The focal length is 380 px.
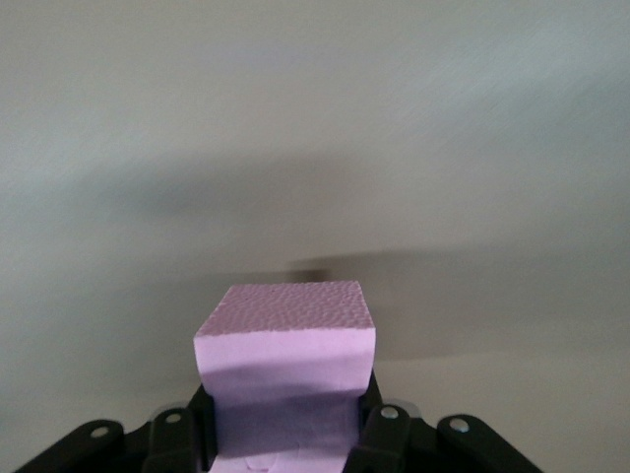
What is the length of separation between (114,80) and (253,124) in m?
0.077

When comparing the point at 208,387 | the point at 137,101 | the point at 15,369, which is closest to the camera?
the point at 208,387

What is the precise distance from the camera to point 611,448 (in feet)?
0.748

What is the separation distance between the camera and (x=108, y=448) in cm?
10.0

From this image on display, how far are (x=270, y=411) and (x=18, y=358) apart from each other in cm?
21.5

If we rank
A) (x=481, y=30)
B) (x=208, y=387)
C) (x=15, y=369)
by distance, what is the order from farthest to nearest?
(x=15, y=369) → (x=481, y=30) → (x=208, y=387)

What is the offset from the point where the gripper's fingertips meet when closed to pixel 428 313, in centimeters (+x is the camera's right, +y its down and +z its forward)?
(7.4, -1.7, 5.1)

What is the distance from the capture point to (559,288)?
206mm

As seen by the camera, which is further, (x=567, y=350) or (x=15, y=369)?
(x=15, y=369)

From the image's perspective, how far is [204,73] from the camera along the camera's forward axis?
0.634 ft

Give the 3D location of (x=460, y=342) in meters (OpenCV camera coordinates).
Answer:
(0.082, 0.060, 0.218)

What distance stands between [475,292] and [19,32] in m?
0.278

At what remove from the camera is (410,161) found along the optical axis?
19.6 cm

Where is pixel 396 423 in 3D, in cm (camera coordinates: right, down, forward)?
(2.3, 5.4, 11.0)

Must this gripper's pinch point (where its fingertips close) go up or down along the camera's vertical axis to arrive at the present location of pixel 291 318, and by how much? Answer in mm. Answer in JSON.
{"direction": "up", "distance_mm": 32}

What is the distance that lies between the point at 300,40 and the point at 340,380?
0.157 m

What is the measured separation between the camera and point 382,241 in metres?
0.207

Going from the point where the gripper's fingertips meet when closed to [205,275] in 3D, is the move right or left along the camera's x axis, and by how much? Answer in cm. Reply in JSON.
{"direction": "left", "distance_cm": 5.4}

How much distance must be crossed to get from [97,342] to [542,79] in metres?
0.289

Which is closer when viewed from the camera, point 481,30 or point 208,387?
point 208,387

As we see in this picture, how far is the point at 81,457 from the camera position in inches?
3.72

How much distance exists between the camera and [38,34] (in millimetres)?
195

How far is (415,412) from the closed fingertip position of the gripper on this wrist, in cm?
10.9

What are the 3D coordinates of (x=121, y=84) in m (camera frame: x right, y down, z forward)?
(-0.102, -0.080, 0.198)

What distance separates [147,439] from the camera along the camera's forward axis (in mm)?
110

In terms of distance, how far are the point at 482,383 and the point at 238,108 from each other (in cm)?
20.8

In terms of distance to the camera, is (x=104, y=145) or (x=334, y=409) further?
(x=104, y=145)
